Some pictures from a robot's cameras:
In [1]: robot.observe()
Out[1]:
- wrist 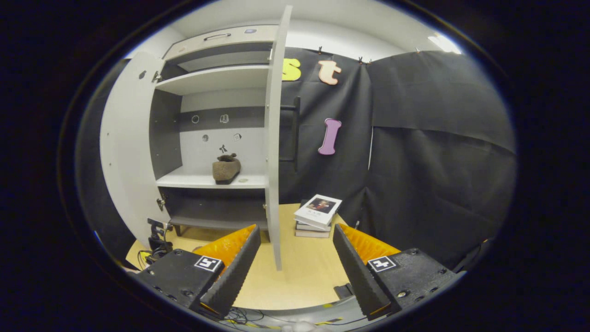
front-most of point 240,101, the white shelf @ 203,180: The white shelf @ 203,180
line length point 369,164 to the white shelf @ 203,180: 116.6 cm
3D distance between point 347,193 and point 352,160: 32.3 cm
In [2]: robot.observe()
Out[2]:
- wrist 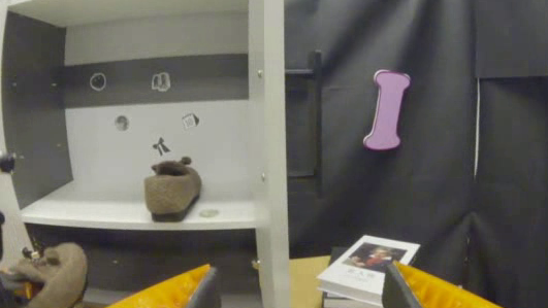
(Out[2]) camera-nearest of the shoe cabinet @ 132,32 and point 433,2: The shoe cabinet @ 132,32
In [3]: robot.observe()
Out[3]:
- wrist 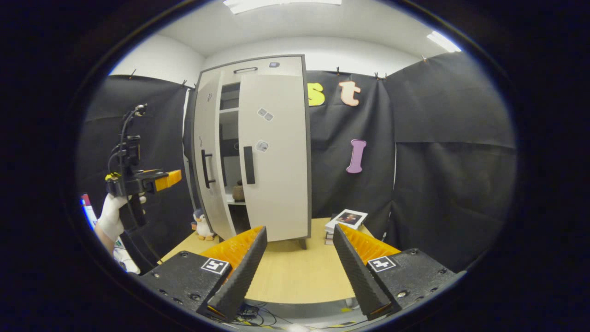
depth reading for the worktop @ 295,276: 47.6 cm
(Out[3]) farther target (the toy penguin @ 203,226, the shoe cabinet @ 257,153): The toy penguin
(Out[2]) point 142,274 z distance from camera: 63.3 cm
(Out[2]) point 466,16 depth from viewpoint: 95.1 cm
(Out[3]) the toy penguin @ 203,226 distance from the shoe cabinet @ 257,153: 62.1 cm
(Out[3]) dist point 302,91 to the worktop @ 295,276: 87.6 cm
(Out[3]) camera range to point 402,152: 95.5 cm
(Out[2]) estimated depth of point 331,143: 104.4 cm
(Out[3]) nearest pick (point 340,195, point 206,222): Point 206,222
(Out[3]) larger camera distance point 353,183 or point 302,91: Point 353,183
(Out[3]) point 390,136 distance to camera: 102.0 cm
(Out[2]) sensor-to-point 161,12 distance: 65.4 cm
